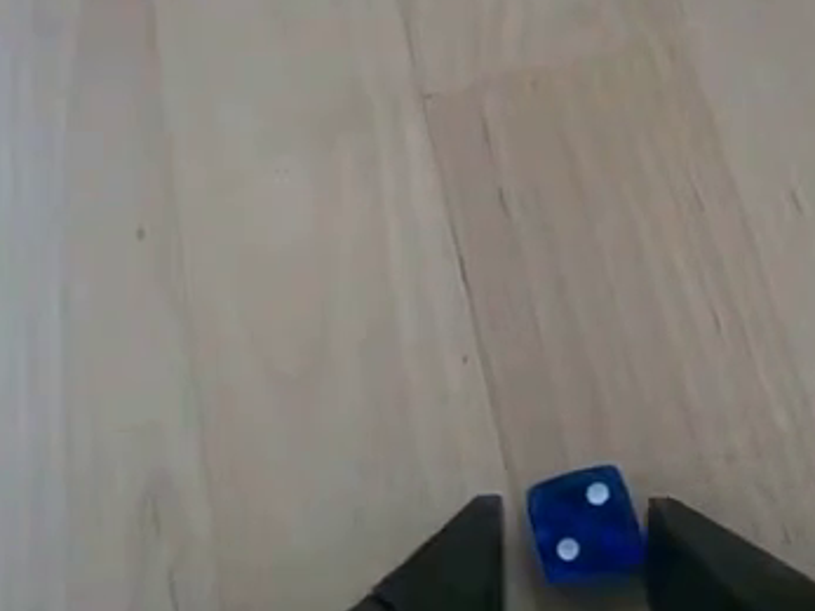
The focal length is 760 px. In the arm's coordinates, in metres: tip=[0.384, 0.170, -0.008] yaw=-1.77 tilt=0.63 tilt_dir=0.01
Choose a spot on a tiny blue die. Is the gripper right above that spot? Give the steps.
Tiny blue die: pixel (583, 527)
Where the gripper would land: (585, 530)
Error right in the image ~ 0.000 m
Error up in the image ~ 0.000 m
Image right, in the arm's axes = (cos(yaw), sin(yaw)) = (cos(-1.77), sin(-1.77)) = (-0.198, -0.980)
Image up, in the arm's axes = (-sin(yaw), cos(yaw)) = (0.980, -0.198)
Move = error right * image right + error up * image up = 0.000 * (-0.198, -0.980) + 0.000 * (0.980, -0.198) = (0.000, 0.000) m
Target = tip + move = (0.384, 0.170) + (0.000, 0.000) = (0.384, 0.170) m
Length of the move = sqrt(0.000**2 + 0.000**2) = 0.000 m
Lined up (within 0.02 m)? 0.000 < 0.02, so yes
